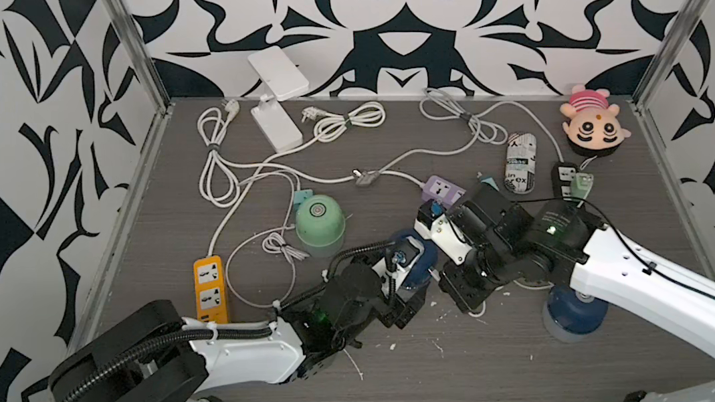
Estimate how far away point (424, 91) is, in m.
1.237
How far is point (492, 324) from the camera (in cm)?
88.3
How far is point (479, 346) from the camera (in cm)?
86.4
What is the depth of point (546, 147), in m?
1.133
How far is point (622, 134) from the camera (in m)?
1.075
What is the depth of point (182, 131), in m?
1.170
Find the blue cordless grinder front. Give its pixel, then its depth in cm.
(570, 315), 80.2 cm
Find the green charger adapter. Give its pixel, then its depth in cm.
(580, 184), 98.1 cm
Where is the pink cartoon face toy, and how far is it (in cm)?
(592, 126), 106.5 cm
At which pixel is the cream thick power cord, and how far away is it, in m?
(365, 177), 1.049 m
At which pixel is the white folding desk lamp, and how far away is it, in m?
(281, 81), 0.910 m
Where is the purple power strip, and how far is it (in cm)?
(433, 183), 104.4 cm
